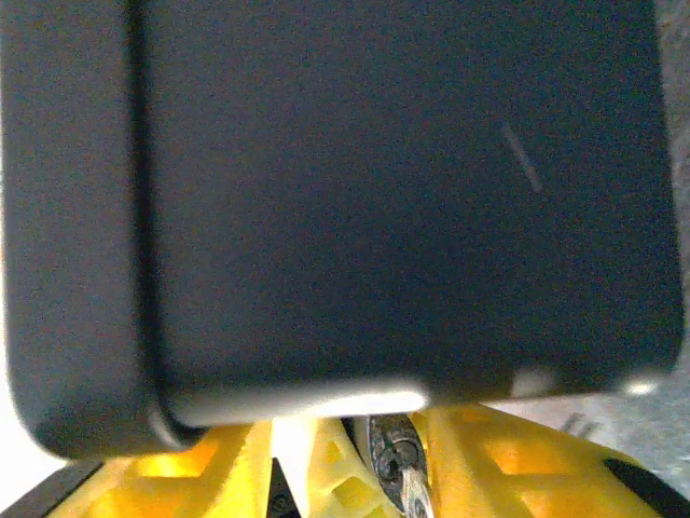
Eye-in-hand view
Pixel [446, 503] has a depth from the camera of 7.6 cm.
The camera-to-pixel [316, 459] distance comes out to 10.9 cm.
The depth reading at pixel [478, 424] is 7.5 cm.
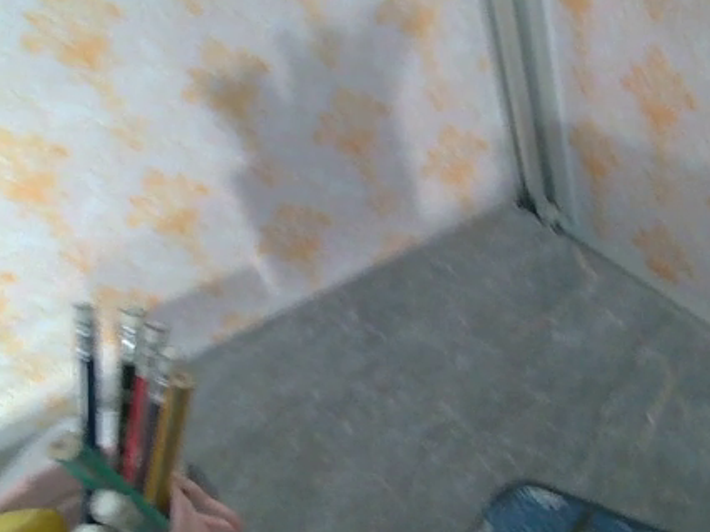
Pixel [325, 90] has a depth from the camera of 47.3 cm.
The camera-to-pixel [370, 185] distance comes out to 51.6 cm.
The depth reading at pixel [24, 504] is 24.6 cm.
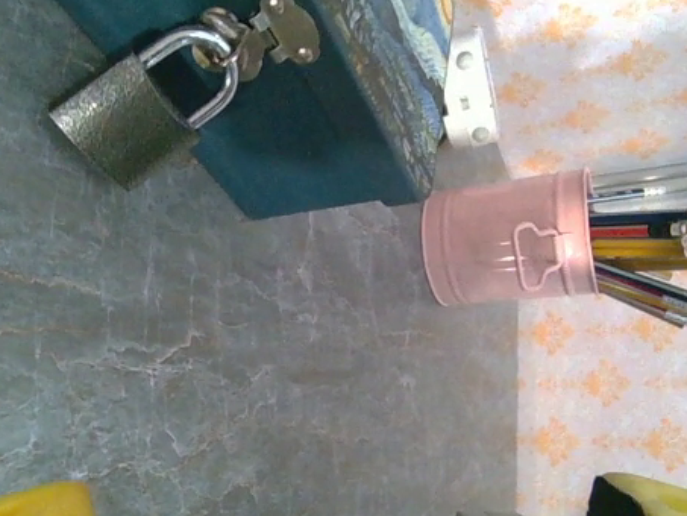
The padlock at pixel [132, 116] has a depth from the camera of 16.5 cm.
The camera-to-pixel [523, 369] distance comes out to 77.8 cm.
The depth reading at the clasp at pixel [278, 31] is 16.2 cm.
